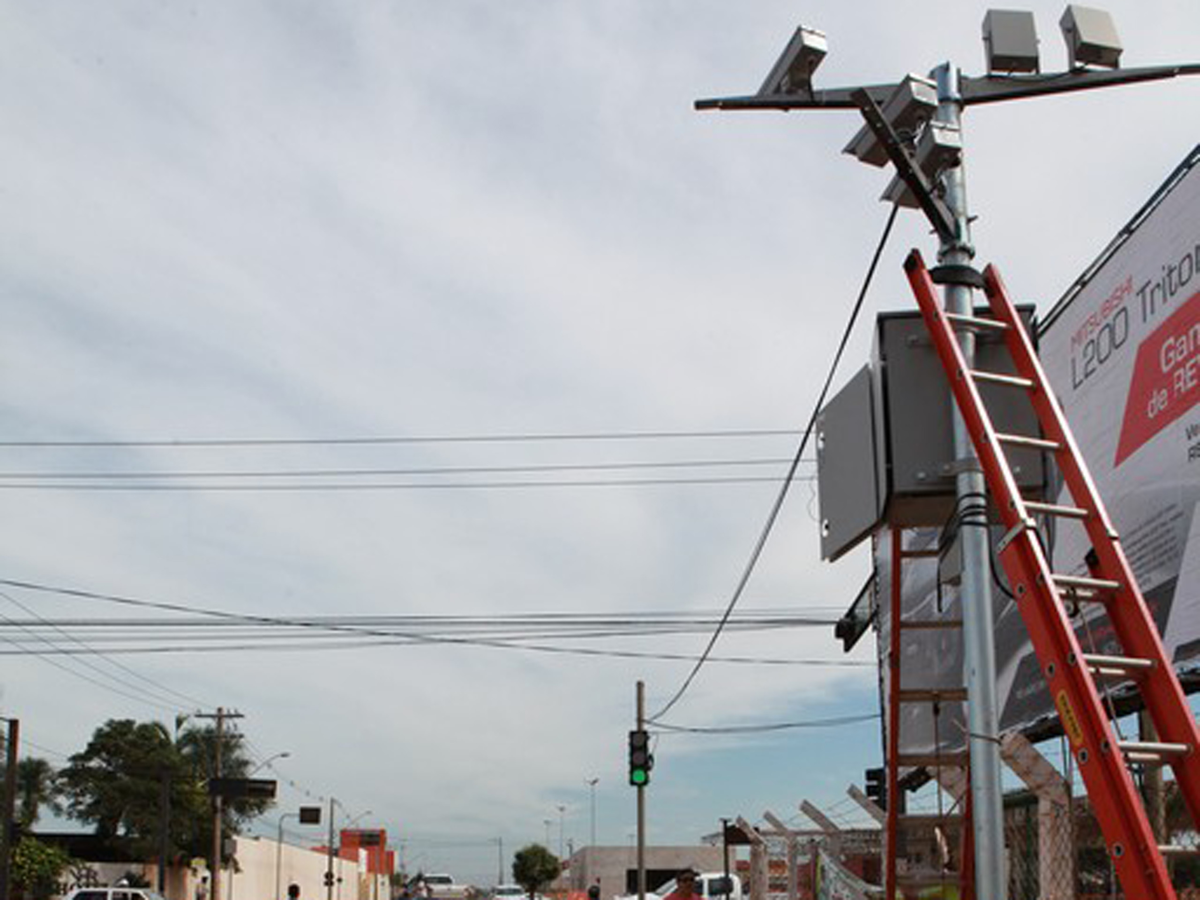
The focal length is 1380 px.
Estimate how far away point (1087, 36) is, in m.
6.266
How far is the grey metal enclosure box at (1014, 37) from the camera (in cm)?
617.6
